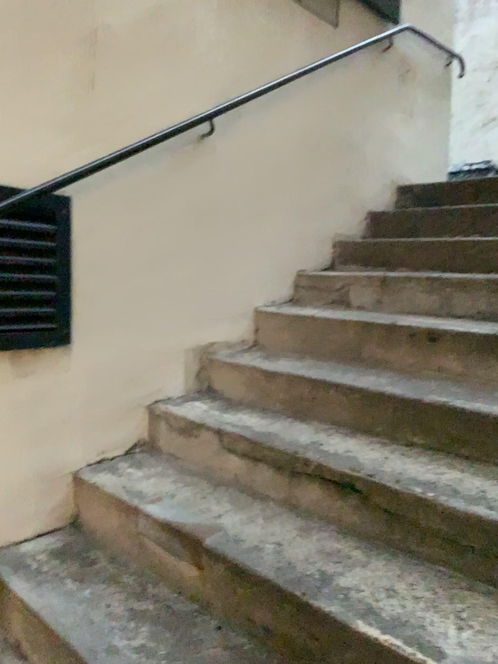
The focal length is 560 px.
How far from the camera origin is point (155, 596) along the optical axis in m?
1.39

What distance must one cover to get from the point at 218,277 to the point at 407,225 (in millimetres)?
1156

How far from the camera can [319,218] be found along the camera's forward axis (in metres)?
2.80

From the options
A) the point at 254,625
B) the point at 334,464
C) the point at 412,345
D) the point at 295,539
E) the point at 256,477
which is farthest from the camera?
the point at 412,345

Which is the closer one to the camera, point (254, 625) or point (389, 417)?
point (254, 625)

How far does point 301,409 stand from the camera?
187cm

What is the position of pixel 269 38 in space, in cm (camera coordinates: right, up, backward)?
(9, 121, -236)

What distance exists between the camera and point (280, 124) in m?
2.54

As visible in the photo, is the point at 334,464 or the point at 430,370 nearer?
the point at 334,464

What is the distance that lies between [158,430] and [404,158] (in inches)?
94.9

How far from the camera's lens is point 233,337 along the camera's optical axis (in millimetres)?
2371

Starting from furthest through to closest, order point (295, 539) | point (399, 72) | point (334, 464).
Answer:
point (399, 72) > point (334, 464) > point (295, 539)

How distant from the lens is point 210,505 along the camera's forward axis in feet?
5.12

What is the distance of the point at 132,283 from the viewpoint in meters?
1.95

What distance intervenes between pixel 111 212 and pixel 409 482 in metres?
1.26

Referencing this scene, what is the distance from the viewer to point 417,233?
9.04 ft

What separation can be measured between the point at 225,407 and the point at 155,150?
960 millimetres

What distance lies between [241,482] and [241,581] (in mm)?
404

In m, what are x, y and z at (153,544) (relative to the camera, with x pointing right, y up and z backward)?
(-0.25, -0.59, -1.49)

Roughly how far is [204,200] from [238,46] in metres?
0.64

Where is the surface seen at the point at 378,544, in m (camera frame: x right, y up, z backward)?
(0.31, -0.52, -1.32)

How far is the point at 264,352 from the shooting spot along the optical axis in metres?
2.31

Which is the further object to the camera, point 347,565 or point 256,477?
point 256,477
